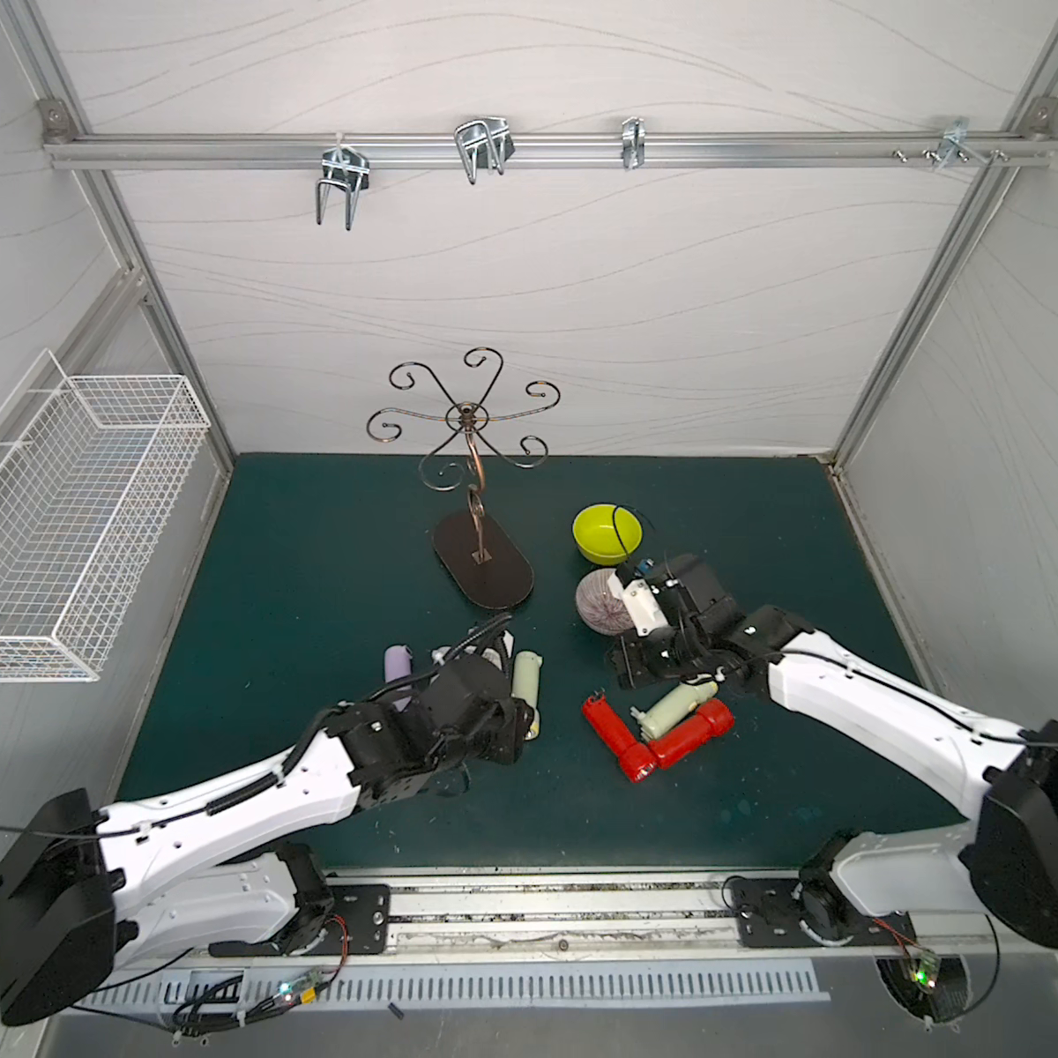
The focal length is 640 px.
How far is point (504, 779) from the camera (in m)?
0.859
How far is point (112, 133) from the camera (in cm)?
82.3
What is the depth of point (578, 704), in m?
0.900
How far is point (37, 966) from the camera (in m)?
0.405
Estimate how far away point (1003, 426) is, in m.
0.872
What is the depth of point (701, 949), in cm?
73.6
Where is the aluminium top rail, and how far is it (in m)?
(59, 151), 0.784 m
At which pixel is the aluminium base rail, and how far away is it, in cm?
(761, 912), 74.9 cm
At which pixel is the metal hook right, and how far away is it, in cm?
(954, 141), 77.9 cm
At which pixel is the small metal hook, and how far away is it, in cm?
(633, 150), 79.3 cm
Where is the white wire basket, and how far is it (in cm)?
(27, 560), 69.7 cm
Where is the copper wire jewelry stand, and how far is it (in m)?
(466, 414), 0.842 m
